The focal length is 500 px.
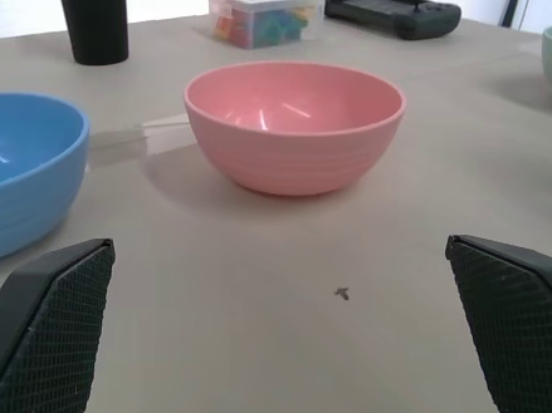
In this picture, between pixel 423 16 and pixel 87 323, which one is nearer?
pixel 87 323

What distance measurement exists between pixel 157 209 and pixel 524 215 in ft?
0.70

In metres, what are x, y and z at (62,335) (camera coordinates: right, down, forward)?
(-0.032, 0.020, 0.072)

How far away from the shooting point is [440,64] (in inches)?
23.22

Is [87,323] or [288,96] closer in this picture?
[87,323]

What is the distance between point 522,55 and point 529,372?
654 millimetres

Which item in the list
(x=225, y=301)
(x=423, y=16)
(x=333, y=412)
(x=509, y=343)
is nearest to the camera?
(x=509, y=343)

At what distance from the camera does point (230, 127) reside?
26.3 cm

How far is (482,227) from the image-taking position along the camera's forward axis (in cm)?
28.8

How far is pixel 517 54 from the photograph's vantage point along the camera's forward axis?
644 millimetres

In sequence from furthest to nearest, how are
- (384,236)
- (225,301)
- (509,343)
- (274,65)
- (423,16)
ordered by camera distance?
(423,16)
(274,65)
(384,236)
(225,301)
(509,343)

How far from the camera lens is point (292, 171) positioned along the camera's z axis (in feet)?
0.91

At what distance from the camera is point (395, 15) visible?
0.67m

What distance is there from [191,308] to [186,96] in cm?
13.2

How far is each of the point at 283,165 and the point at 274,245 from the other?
0.144ft

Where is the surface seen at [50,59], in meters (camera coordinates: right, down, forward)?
(-0.266, -0.175, 0.571)

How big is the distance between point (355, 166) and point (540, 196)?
0.408 ft

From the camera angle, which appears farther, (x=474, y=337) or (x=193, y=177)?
(x=193, y=177)

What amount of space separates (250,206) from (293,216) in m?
0.03

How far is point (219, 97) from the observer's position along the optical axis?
1.138ft

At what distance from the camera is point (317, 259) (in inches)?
10.12

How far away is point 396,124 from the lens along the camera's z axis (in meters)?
0.28

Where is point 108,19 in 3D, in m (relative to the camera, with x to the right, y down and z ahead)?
(-0.181, -0.204, 0.529)
